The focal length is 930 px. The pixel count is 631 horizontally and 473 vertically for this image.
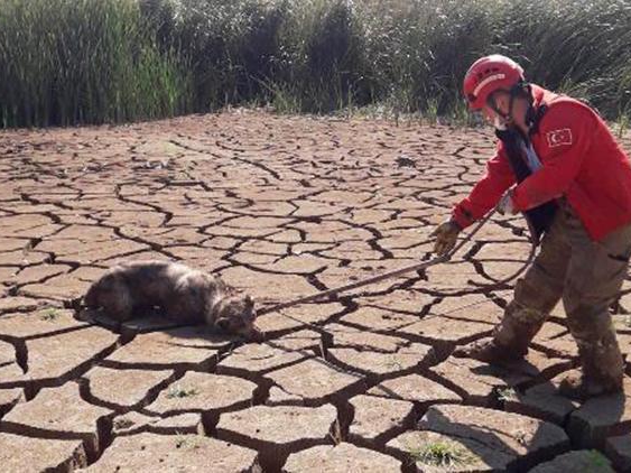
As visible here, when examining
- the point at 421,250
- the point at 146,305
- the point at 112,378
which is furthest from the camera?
the point at 421,250

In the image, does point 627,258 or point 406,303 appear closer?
point 627,258

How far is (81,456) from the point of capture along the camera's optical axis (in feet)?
9.96

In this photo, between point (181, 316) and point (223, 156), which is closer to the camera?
point (181, 316)

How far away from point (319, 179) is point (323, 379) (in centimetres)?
424

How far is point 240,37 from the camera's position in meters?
13.4

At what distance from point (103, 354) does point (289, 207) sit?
9.60 feet

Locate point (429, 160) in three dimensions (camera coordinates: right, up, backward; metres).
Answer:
(1.03, 0.68, -8.39)

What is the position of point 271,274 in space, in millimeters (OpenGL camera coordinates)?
(-234, -201, -4970)

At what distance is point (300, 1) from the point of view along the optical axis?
13.5 metres

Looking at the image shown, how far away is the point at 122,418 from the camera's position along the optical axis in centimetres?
325

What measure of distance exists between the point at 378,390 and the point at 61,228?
3.31 meters

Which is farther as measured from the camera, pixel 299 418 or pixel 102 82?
pixel 102 82

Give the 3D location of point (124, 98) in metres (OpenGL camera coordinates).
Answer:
(-2.42, 1.76, -11.81)

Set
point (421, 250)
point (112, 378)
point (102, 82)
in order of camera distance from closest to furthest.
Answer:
point (112, 378)
point (421, 250)
point (102, 82)

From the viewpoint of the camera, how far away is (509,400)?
11.0 feet

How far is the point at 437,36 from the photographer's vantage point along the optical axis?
479 inches

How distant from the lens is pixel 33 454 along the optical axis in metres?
3.02

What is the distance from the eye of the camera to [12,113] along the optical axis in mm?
11539

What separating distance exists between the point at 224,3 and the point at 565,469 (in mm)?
11920

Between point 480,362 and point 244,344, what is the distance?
3.22 feet

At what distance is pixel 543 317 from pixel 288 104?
9.00 m

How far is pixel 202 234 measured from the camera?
5.85 metres
